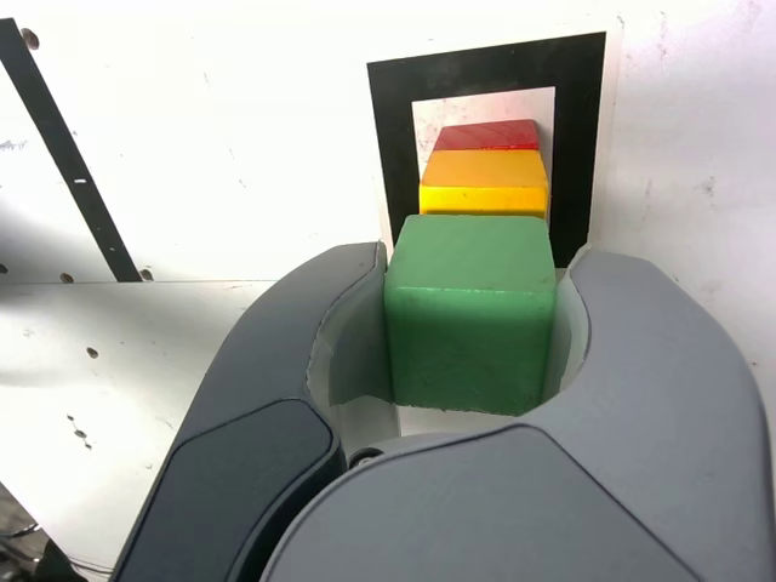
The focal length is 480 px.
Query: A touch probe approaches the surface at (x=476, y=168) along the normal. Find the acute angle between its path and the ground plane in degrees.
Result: 0
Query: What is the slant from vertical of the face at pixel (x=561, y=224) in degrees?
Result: 90
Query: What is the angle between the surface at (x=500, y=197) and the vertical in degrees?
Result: 74
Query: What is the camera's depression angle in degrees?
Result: 55
